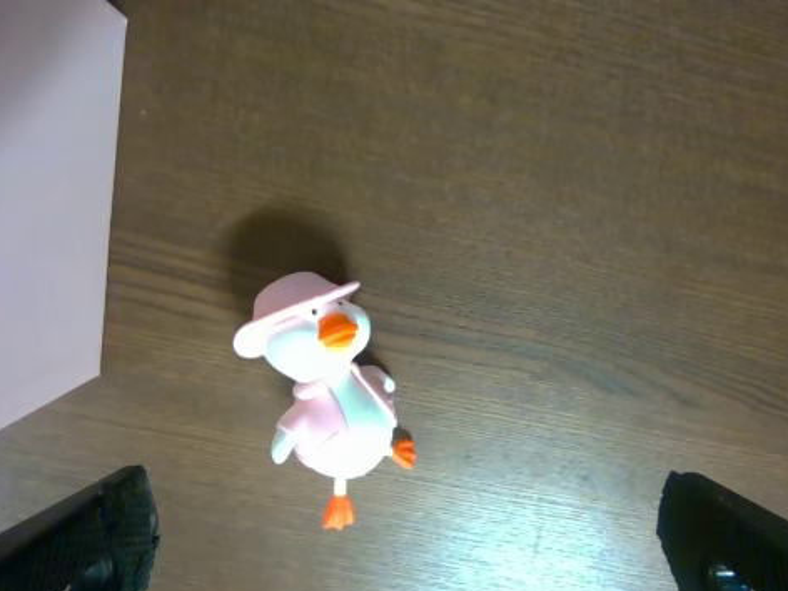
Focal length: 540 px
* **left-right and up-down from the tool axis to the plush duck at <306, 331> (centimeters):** 5.0 left; 4.5 down
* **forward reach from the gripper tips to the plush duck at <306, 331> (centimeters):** 14.7
